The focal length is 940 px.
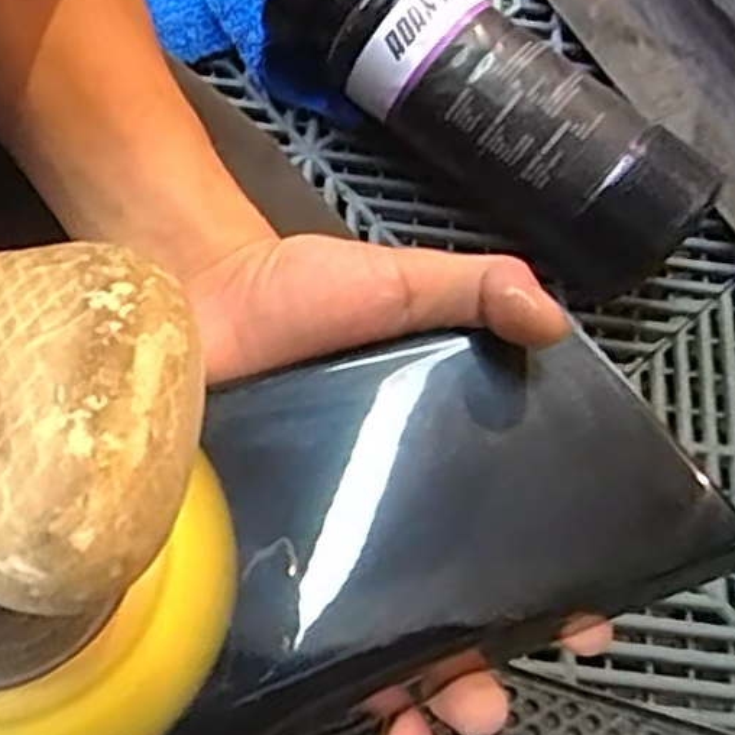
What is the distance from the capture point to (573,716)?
452 millimetres

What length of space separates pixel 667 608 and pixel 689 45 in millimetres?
318

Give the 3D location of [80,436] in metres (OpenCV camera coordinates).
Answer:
(-0.043, 0.010, 0.134)

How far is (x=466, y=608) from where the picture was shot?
27.2cm

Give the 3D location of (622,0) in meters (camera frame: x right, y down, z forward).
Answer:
(0.146, -0.217, 0.571)

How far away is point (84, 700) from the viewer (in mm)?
231

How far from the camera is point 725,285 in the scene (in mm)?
538

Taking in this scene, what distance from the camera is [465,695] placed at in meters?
0.285

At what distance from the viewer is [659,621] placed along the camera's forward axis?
48.4 cm

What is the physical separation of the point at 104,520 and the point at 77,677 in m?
0.114

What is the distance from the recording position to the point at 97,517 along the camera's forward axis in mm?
133

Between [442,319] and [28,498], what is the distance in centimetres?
18.6

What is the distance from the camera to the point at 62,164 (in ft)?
1.013

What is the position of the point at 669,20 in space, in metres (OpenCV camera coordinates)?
(0.174, -0.207, 0.579)

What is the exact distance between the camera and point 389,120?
19.18 inches
